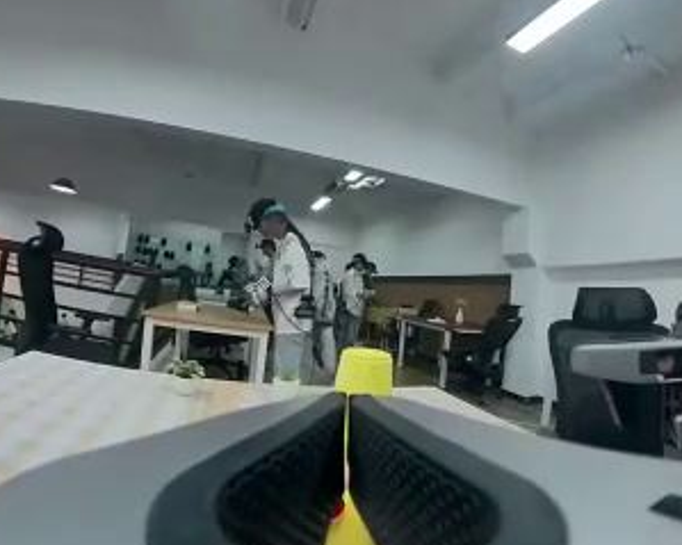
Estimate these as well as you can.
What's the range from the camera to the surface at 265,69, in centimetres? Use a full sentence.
From where the picture was taken, the surface at 265,69 is about 266.5 cm away.
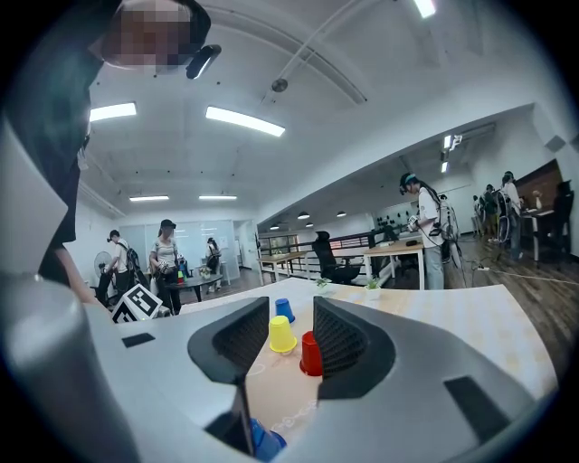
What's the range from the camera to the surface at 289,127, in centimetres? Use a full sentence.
From where the picture was taken, the surface at 289,127 is about 268.0 cm away.
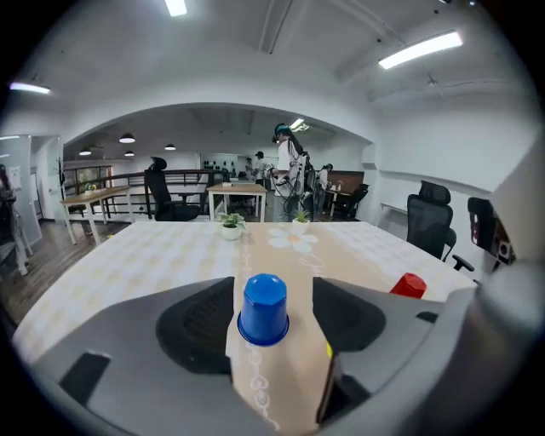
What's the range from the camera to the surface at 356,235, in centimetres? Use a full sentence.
From where the picture was taken, the surface at 356,235 is about 49.7 cm away.
